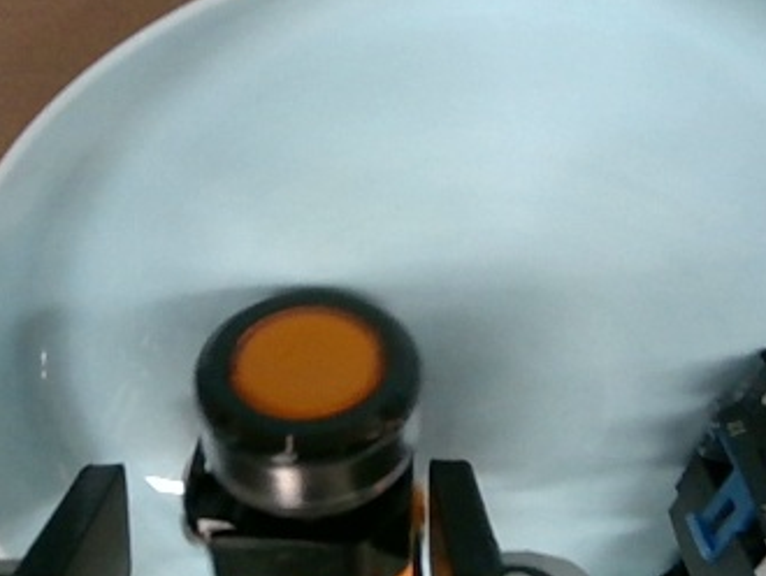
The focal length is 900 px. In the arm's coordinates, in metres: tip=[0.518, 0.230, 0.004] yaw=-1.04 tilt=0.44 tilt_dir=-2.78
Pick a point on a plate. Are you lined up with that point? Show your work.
Plate: pixel (516, 135)
Where the gripper would land: (280, 508)
Offset right in the image ≈ 0.038 m
Offset up in the image ≈ 0.071 m
Image right, in the arm's axes = (cos(yaw), sin(yaw)) = (cos(-1.04), sin(-1.04)) = (0.506, -0.862)
Image up, in the arm's axes = (-sin(yaw), cos(yaw)) = (0.862, 0.506)
Move = offset right × image right + offset up × image up = 0.038 × (0.506, -0.862) + 0.071 × (0.862, 0.506) = (0.080, 0.003) m
Goal = tip + move = (0.518, 0.230) + (0.080, 0.003) = (0.598, 0.233) m
Length of the move = √(0.080² + 0.003²) = 0.080 m
Lined up (within 0.02 m)? 0.080 ≥ 0.02, so no
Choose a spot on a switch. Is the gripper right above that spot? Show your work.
Switch: pixel (309, 463)
Where the gripper would land: (280, 508)
Offset right in the image ≈ 0.009 m
Offset up in the image ≈ 0.034 m
Image right, in the arm's axes = (cos(yaw), sin(yaw)) = (cos(-1.04), sin(-1.04)) = (0.506, -0.862)
Image up, in the arm's axes = (-sin(yaw), cos(yaw)) = (0.862, 0.506)
Move = offset right × image right + offset up × image up = 0.009 × (0.506, -0.862) + 0.034 × (0.862, 0.506) = (0.034, 0.009) m
Goal = tip + move = (0.518, 0.230) + (0.034, 0.009) = (0.552, 0.239) m
Length of the move = √(0.034² + 0.009²) = 0.035 m
Lined up (within 0.02 m)? 0.035 ≥ 0.02, so no
